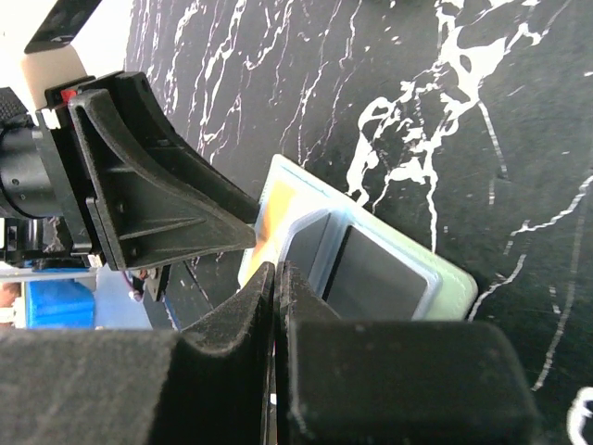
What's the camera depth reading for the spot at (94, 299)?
771 mm
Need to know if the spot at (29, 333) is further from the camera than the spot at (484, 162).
no
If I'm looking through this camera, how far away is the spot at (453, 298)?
148 mm
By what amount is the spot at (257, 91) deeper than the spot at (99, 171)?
91 mm
